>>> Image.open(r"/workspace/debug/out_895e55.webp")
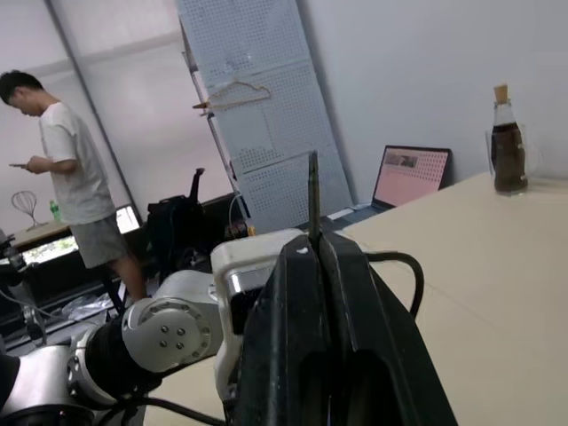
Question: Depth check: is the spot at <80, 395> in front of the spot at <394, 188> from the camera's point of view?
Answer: yep

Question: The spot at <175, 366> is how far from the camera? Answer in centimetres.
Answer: 27.9 centimetres

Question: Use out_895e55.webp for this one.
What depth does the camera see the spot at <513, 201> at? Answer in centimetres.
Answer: 64.8 centimetres

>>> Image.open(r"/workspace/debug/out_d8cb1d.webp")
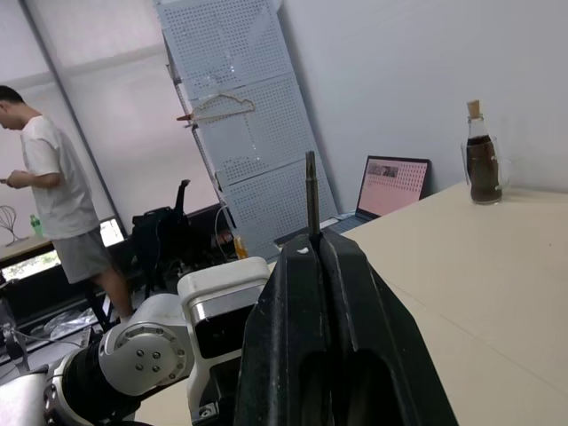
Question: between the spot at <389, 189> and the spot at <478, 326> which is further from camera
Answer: the spot at <389, 189>

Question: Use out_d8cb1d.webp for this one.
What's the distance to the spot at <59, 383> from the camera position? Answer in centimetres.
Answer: 27.8 centimetres

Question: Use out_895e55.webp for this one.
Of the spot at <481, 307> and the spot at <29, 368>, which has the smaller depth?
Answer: the spot at <29, 368>

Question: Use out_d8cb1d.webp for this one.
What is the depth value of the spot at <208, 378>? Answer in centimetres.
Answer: 18.8 centimetres

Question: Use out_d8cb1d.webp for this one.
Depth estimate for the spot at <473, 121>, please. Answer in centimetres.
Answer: 66.9 centimetres

